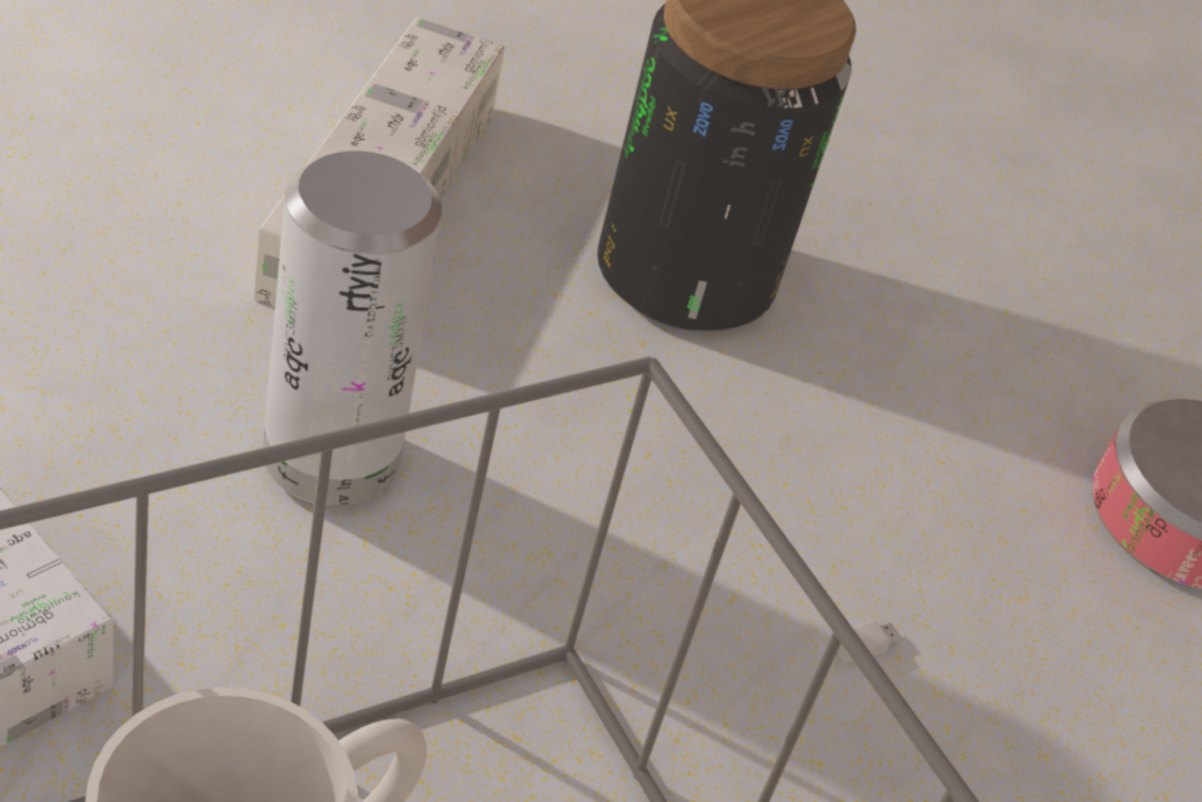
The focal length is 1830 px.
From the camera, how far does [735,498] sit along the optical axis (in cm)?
53.3

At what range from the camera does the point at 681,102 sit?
728 millimetres

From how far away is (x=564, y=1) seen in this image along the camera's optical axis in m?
0.977

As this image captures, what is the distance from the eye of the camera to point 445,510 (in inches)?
27.71

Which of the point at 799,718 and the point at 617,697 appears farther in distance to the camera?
the point at 617,697

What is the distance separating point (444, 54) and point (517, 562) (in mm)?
275

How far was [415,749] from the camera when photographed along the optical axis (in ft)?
1.823

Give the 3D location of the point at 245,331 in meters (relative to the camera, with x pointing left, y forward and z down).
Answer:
(0.146, 0.753, -0.029)

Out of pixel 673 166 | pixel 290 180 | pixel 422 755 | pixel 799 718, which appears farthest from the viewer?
pixel 673 166

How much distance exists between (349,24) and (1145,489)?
45.3cm

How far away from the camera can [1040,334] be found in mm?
851

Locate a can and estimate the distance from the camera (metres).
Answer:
[348,316], 0.622 metres

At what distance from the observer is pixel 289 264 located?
621mm

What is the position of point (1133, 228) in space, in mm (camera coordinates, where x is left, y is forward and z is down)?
(-270, 926, -87)

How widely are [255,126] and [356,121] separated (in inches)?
2.89

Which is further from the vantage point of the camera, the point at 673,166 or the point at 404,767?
the point at 673,166

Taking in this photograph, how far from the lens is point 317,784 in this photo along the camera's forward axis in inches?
21.30

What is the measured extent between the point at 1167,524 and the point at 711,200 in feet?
0.737
